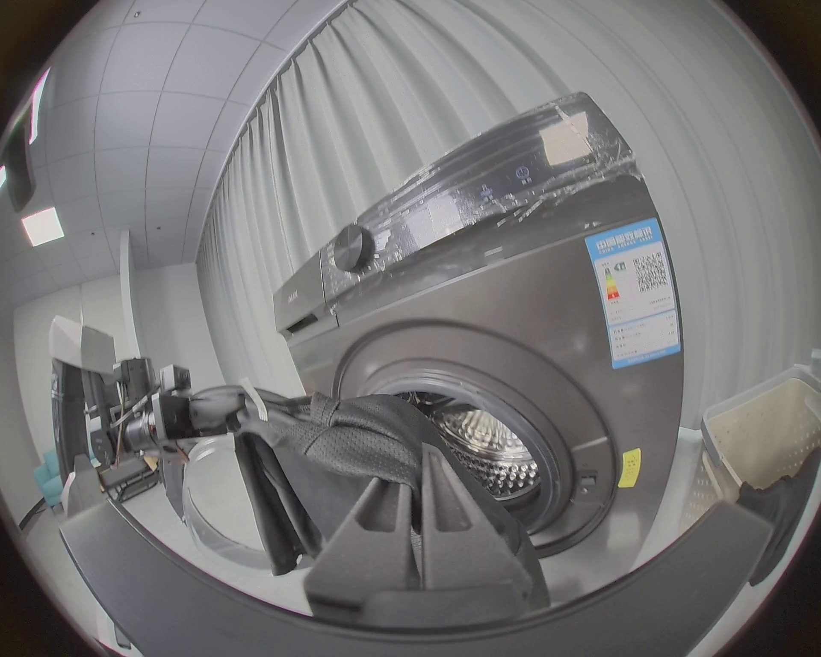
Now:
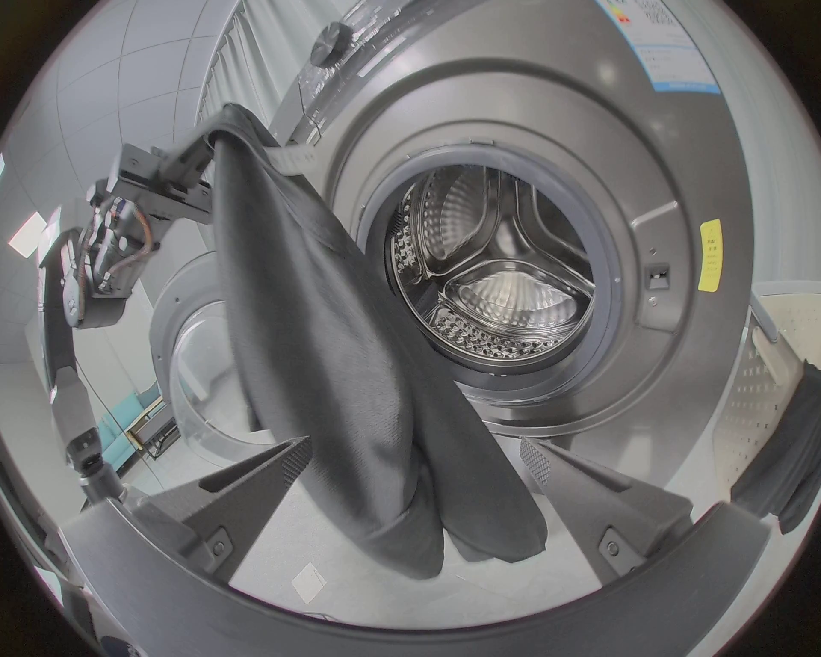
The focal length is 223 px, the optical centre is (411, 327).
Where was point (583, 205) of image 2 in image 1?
[534, 439]
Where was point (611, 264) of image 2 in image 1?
[552, 472]
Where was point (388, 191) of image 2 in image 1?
[392, 391]
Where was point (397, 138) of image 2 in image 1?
[402, 356]
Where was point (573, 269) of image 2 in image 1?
hidden
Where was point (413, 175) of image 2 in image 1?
[413, 389]
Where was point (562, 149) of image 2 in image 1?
[525, 400]
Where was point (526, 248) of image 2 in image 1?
hidden
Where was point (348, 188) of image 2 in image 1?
[358, 370]
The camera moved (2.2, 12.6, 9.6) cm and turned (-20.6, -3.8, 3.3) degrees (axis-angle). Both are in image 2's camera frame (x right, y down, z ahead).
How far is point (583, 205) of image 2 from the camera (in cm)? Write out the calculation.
Match in image 1: (534, 439)
Lens distortion: too large to triangulate
Depth ≈ 12.9 cm
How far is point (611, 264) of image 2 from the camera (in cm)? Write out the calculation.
Match in image 1: (552, 472)
Lens distortion: too large to triangulate
Depth ≈ 13.7 cm
